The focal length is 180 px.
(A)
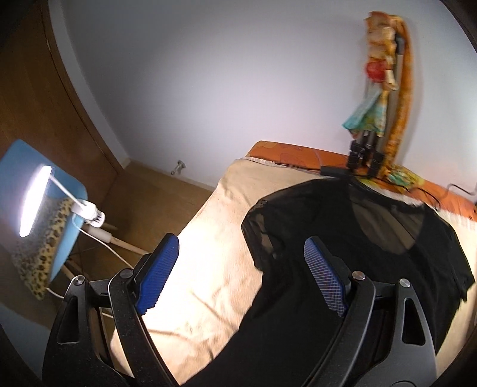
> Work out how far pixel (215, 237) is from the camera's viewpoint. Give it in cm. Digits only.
30.4
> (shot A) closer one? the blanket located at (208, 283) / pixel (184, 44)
blanket located at (208, 283)
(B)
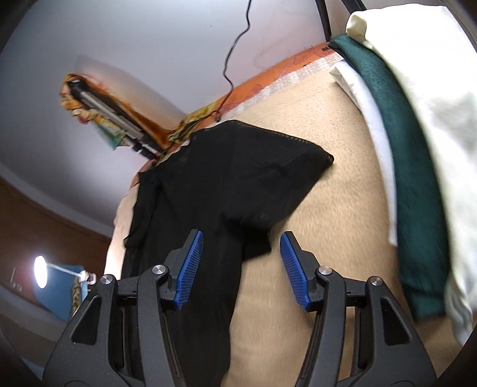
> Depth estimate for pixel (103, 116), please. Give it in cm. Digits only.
28.9
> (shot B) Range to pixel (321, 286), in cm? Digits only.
6.9
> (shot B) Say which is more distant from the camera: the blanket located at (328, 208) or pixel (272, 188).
pixel (272, 188)
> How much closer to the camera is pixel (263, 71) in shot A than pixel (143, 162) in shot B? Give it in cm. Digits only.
19.8
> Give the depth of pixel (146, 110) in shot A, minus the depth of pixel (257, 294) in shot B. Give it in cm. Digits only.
54.5
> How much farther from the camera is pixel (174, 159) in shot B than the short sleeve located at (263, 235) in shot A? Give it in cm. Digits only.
4.3
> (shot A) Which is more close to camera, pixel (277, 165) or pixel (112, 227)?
pixel (277, 165)
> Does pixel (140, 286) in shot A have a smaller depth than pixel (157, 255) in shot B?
Yep.
